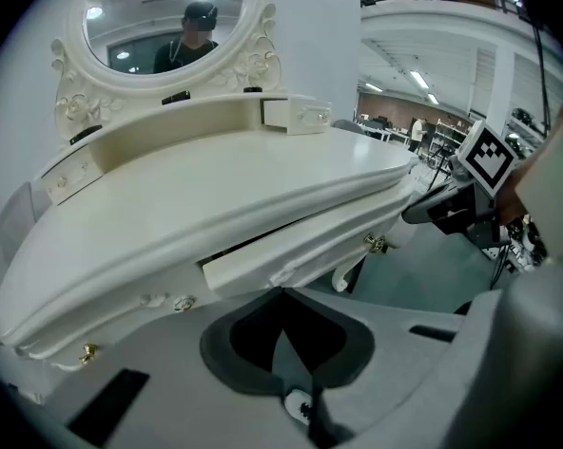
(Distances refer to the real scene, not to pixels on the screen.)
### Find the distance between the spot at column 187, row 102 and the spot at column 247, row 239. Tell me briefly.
Estimated: 12.6 inches.

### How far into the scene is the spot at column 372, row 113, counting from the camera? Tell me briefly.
155.8 inches or so.

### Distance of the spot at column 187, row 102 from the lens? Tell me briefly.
7.8 inches or so.

